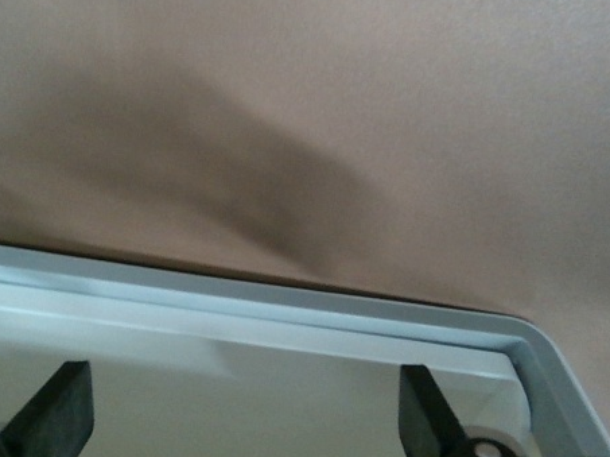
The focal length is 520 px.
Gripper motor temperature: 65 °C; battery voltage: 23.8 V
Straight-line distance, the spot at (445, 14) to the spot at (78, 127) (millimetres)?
~122 mm
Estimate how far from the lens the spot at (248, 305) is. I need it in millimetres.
It's roughly 194 mm from the lens.
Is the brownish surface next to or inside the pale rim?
Next
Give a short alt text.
Two dark gripper fingers over a pale, rimmed object with a rounded corner, against a plain brownish surface with a soft shadow.
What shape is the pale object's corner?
The corner is rounded.
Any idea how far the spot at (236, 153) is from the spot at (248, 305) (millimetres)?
Just about 57 mm.
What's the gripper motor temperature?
65 °C
